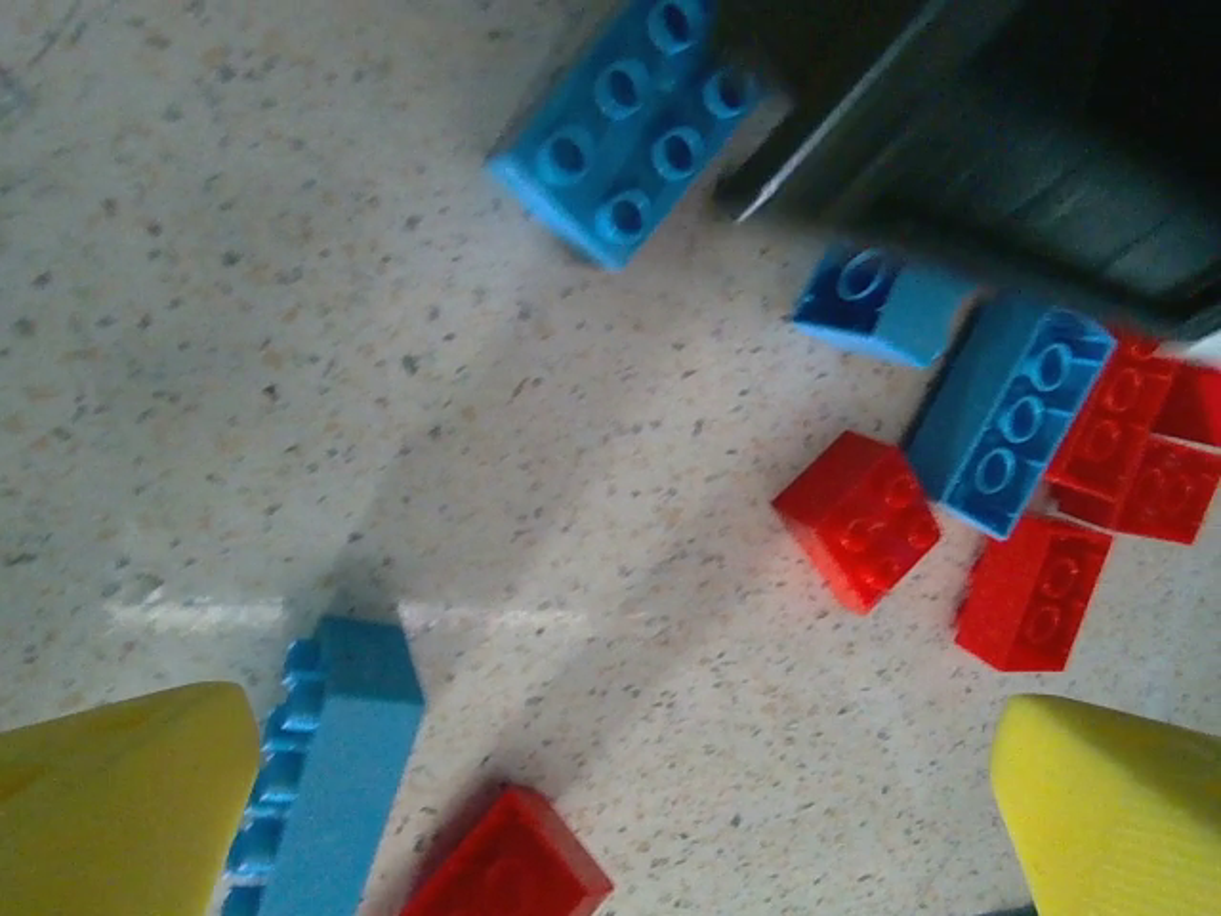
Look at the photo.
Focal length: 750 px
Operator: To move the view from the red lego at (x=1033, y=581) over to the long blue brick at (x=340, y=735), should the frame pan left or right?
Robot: left
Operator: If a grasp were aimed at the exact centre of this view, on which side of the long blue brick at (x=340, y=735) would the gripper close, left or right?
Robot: right
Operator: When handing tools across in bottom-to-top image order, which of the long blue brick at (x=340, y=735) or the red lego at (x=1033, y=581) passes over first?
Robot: the long blue brick
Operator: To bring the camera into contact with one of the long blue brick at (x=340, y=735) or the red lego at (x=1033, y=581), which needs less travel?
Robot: the long blue brick
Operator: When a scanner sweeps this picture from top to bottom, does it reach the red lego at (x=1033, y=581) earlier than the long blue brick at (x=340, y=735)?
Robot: yes
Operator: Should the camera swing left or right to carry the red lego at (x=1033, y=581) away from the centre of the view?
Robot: left
